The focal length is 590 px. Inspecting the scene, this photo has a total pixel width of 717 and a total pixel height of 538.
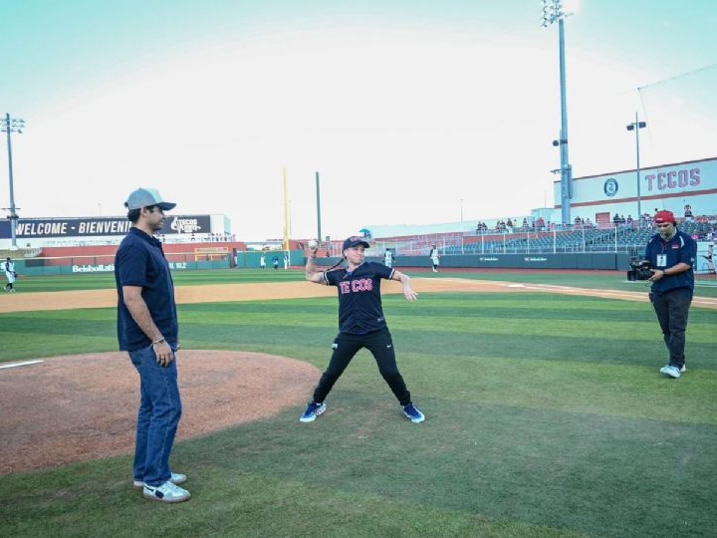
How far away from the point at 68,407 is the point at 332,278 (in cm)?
322

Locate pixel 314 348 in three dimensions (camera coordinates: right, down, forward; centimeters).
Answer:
(-73, 132, 988)

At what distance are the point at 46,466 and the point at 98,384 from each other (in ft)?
9.51

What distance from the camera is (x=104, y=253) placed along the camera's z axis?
222 ft

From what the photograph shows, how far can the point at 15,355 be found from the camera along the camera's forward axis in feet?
33.5

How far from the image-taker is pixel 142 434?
4229 millimetres

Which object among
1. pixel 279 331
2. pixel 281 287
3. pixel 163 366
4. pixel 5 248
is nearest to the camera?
pixel 163 366

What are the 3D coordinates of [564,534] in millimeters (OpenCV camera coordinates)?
(1127, 1455, 3140)

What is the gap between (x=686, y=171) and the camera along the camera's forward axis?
150 feet

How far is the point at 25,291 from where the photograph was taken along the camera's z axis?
29.3 m

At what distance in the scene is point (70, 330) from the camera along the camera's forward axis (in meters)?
13.6

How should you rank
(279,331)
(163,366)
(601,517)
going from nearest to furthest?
(601,517)
(163,366)
(279,331)

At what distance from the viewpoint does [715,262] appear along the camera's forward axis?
80.7 feet

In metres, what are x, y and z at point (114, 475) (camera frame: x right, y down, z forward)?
(-1.80, 1.53, 4.52)

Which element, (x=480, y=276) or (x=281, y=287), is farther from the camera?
(x=480, y=276)

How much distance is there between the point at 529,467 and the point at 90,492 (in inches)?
121

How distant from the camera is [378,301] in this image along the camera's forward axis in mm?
5666

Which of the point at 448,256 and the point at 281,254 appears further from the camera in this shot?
the point at 281,254

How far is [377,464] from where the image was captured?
4396mm

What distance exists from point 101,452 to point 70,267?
5592cm

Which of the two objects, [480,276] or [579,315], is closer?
[579,315]

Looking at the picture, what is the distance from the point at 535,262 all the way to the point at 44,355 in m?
29.1

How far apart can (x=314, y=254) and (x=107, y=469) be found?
97.1 inches
